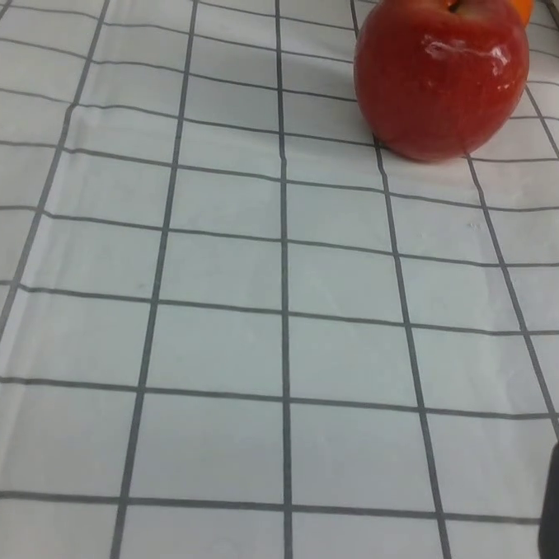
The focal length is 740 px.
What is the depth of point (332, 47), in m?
0.429
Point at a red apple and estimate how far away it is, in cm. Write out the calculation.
Location: (441, 74)
Edge pixels: (354, 81), (526, 81)
Span in the image = 526 − 354 = 172 px
Real span ≈ 7.6 cm
Distance = focal length × real span ÷ span in the image = 740 × 7.6 ÷ 172 = 32.7 cm
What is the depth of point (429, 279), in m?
0.301
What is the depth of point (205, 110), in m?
0.354
